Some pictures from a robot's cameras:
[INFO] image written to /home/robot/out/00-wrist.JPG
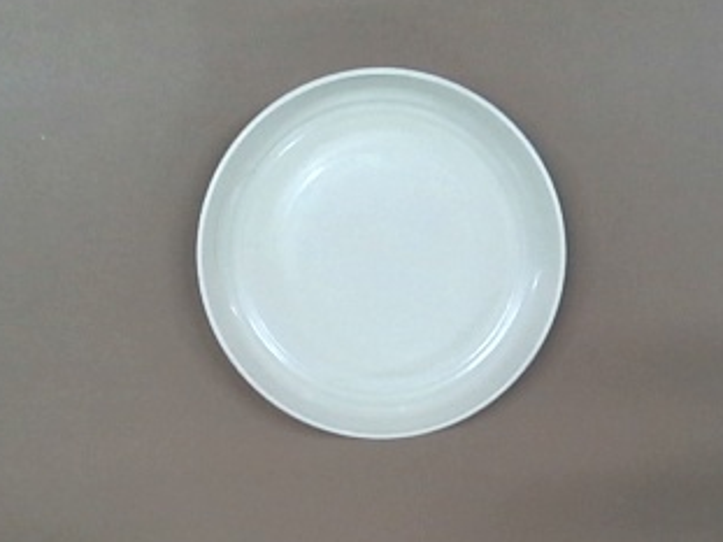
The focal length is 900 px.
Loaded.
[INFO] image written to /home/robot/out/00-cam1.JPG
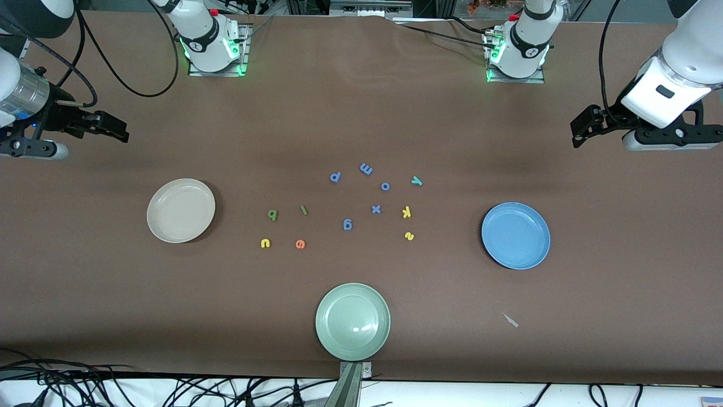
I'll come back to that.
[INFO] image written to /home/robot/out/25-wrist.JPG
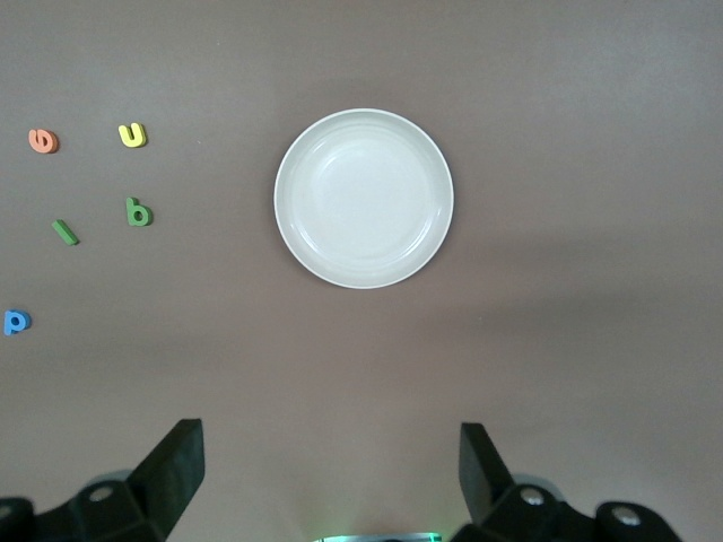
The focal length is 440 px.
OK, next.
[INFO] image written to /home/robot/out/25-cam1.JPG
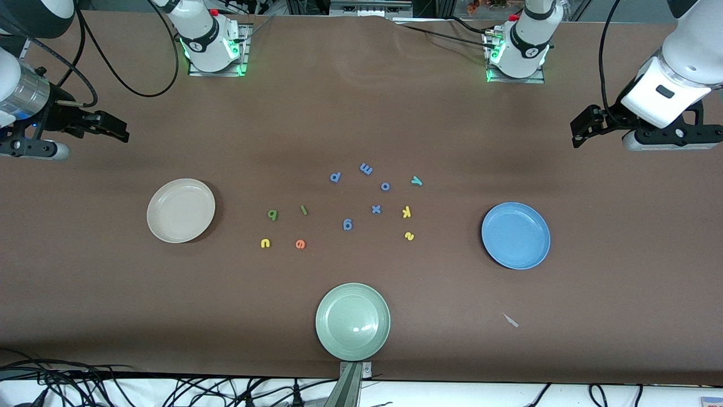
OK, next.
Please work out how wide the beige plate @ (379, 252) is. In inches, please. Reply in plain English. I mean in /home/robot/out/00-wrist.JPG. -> Around 7.9 inches across.
